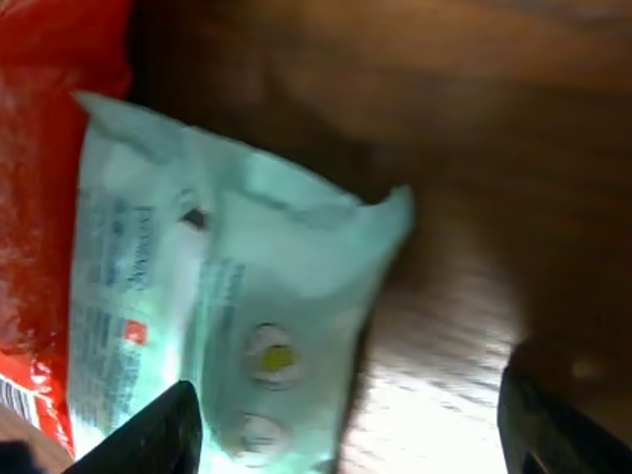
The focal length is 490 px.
What's the length of the vector from the mint packet @ 223,301 to the spot at pixel 12,100 (meters)?
0.067
How far is the spot at pixel 608,327 located from the spot at pixel 453,407 (meters)?
0.035
From the camera, how far is the spot at pixel 453,407 (meters)?
0.102
Check: the spot at pixel 12,100 nearer than 0.2 metres to camera?
yes
Say how far the spot at pixel 230,79 is from the spot at pixel 425,327. (Unit: meters)
0.072
Distance, the spot at pixel 470,328 to the spot at pixel 203,301 (meters)?
0.054
